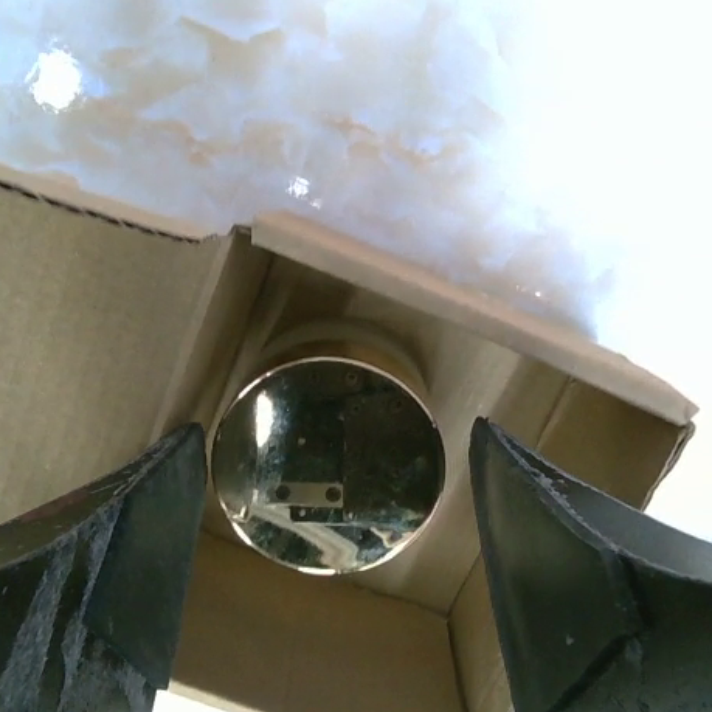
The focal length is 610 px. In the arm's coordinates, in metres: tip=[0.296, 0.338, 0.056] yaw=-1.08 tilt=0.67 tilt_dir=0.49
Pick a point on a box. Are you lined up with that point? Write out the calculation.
Box: at (47, 331)
Where the gripper would land if it went straight down: (339, 435)
Offset right in the picture: about -0.058 m
Offset up in the picture: about 0.030 m
Picture right, in the arm's axes = (cos(yaw), sin(yaw)) = (cos(-1.08), sin(-1.08)) = (0.471, -0.882)
Picture up, in the arm's axes = (-sin(yaw), cos(yaw)) = (0.882, 0.471)
Move = offset right * picture right + offset up * picture up = -0.058 * (0.471, -0.882) + 0.030 * (0.882, 0.471) = (-0.001, 0.065) m
Target = tip + move = (0.296, 0.338) + (-0.001, 0.065) = (0.295, 0.403) m
Distance to move = sqrt((-0.001)^2 + 0.065^2) = 0.065 m
Lined up (within 0.02 m)? 0.065 >= 0.02, so no
